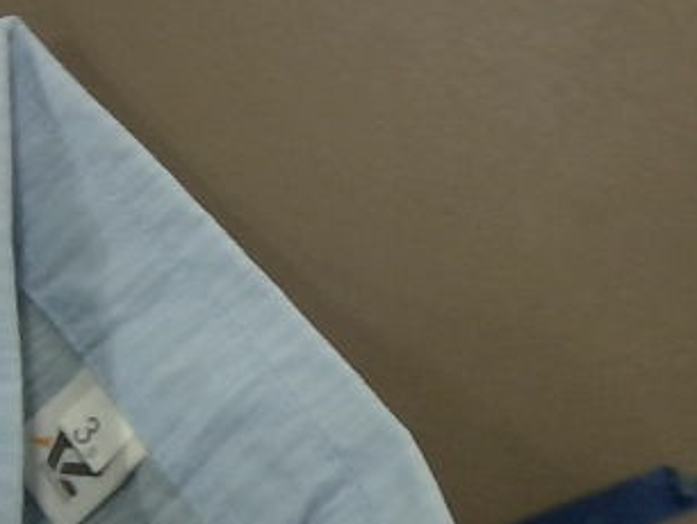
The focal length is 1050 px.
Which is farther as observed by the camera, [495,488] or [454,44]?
[454,44]

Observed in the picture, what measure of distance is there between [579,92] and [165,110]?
0.09 m

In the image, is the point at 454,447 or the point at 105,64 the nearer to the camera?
the point at 454,447

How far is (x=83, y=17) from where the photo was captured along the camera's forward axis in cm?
24.7

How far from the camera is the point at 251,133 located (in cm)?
23.3

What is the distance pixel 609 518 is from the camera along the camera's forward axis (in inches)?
7.87

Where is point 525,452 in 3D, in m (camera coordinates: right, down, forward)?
(0.034, 0.037, 0.205)

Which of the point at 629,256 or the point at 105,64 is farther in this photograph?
the point at 105,64

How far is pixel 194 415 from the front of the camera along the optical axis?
7.85 inches

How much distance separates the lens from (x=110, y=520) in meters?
0.20

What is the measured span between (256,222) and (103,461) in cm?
6.0

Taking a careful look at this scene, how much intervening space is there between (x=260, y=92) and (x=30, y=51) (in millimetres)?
50

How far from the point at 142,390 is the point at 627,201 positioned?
4.13 inches

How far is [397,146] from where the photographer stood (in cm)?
22.8

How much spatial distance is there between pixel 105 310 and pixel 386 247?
2.33 inches

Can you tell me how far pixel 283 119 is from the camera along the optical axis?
0.765 feet

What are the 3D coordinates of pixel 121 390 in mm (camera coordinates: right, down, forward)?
(-45, 26, 206)

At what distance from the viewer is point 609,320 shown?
0.693ft

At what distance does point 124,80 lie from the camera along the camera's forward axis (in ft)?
0.79

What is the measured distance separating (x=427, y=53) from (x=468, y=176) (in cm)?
3.1

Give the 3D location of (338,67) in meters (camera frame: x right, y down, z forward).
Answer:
(-0.002, -0.043, 0.236)
